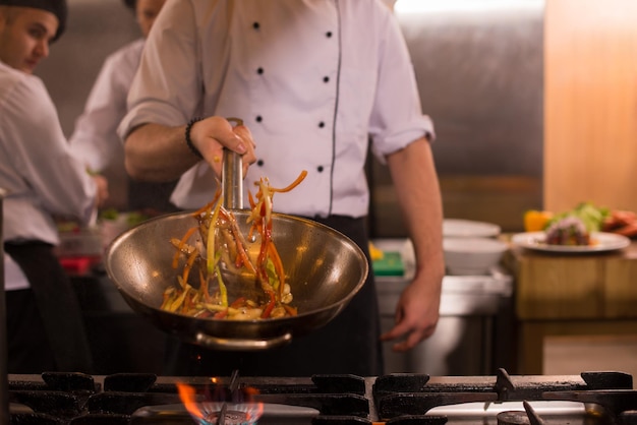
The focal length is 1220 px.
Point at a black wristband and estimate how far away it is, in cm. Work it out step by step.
Pixel: (190, 140)
Endpoints: (191, 119), (195, 155)
Size in pixels = √((195 - 191)² + (155 - 119)²) = 36 px
Real size ≈ 5.1 cm
Distance = focal length · real size / size in pixels = 1220 · 5.1 / 36 = 172.8 cm
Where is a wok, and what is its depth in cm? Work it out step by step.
Pixel: (300, 256)
Endpoints: (109, 277), (363, 281)
Size in pixels = √((363 - 109)² + (281 - 277)²) = 254 px
Real size ≈ 33.5 cm
Distance = focal length · real size / size in pixels = 1220 · 33.5 / 254 = 160.9 cm
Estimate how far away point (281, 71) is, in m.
1.979
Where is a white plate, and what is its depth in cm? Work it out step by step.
Pixel: (595, 236)
Endpoints: (511, 241), (629, 243)
Size in pixels = √((629 - 511)² + (243 - 241)²) = 118 px
Real size ≈ 26.6 cm
Distance = focal length · real size / size in pixels = 1220 · 26.6 / 118 = 275.0 cm
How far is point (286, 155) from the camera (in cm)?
197.3
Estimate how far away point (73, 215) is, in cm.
216.7
